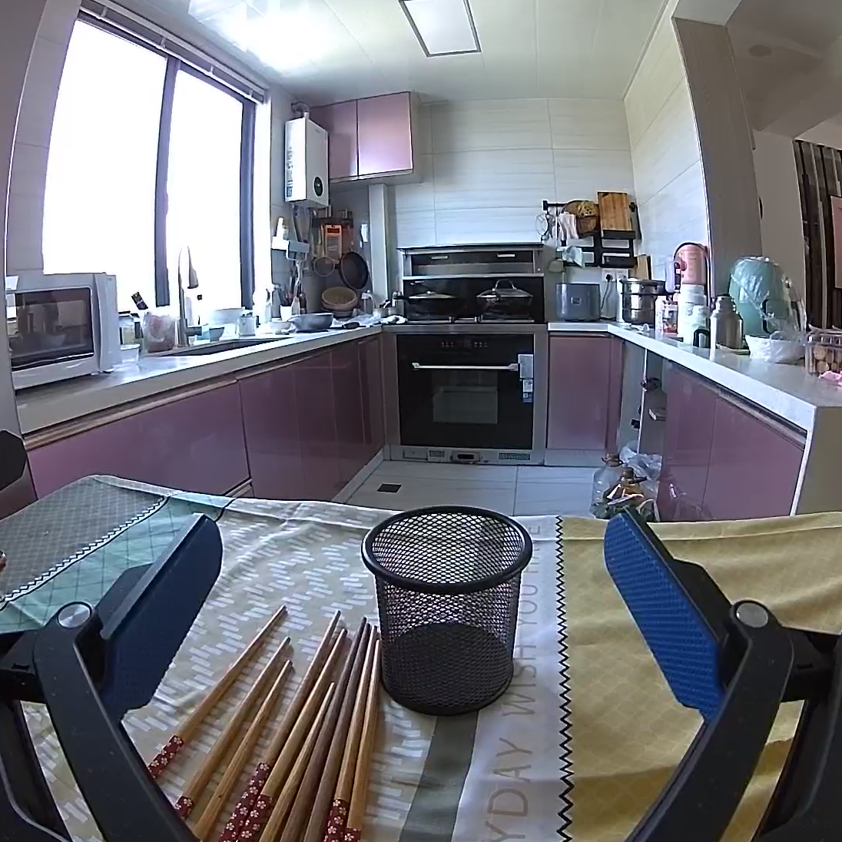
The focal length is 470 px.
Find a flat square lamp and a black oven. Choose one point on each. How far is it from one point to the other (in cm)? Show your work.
Flat square lamp: pixel (440, 24), depth ≈ 174.8 cm
Black oven: pixel (465, 393), depth ≈ 251.8 cm
Gap across the image ≈ 175.5 cm
Depth gap = 251.8 - 174.8 = 77.0 cm
Straight-line distance = √(gap across the image² + depth gap²) = √(175.5² + 77.0²) = 191.6 cm
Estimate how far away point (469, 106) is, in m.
2.70
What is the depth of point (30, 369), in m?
0.77
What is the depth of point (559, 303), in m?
2.52
